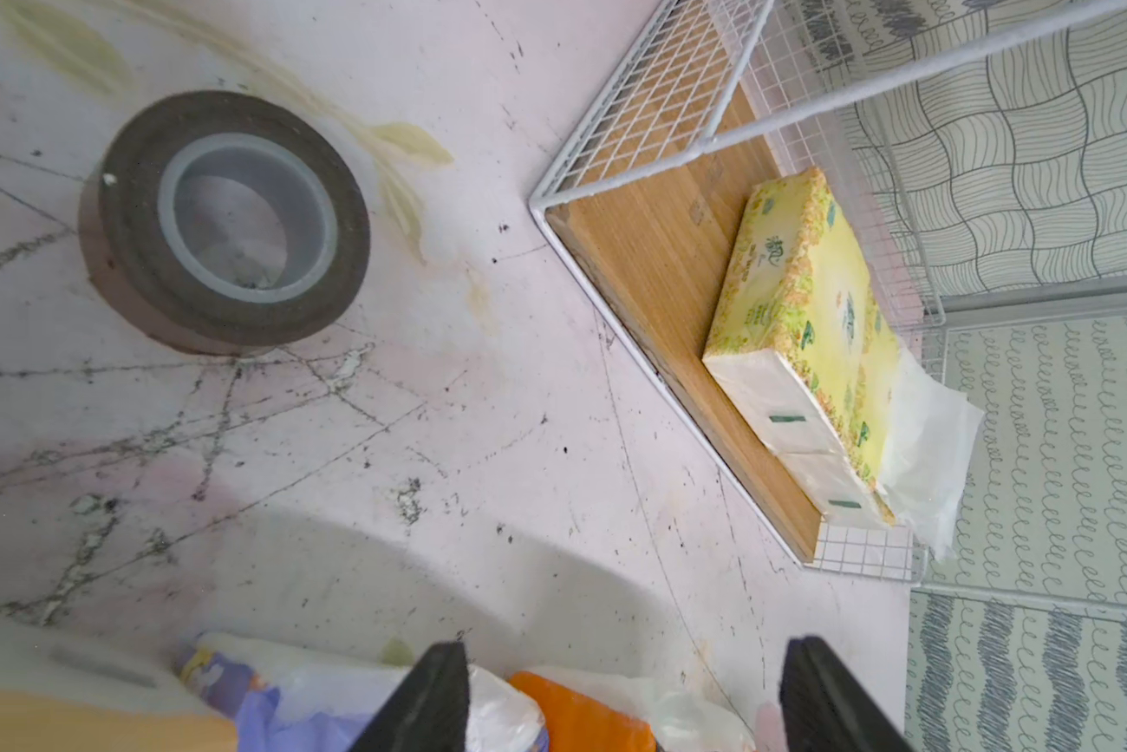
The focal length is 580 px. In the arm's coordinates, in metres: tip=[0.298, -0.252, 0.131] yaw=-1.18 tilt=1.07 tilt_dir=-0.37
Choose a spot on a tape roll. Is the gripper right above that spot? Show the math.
Tape roll: pixel (212, 300)
Spot straight below the gripper: (310, 592)
Error right in the image ≈ -0.041 m
Error up in the image ≈ 0.067 m
Image right, in the arm's axes = (cos(yaw), sin(yaw)) = (cos(-1.18), sin(-1.18)) = (0.381, -0.925)
Image up, in the arm's axes = (-sin(yaw), cos(yaw)) = (0.925, 0.381)
Move = error right · image right + error up · image up = -0.041 · (0.381, -0.925) + 0.067 · (0.925, 0.381) = (0.046, 0.063) m
Target = tip + move = (0.298, -0.252) + (0.046, 0.063) = (0.344, -0.189) m
Length of the move = √(0.046² + 0.063²) = 0.078 m
Lined up (within 0.02 m)? 0.078 ≥ 0.02, so no
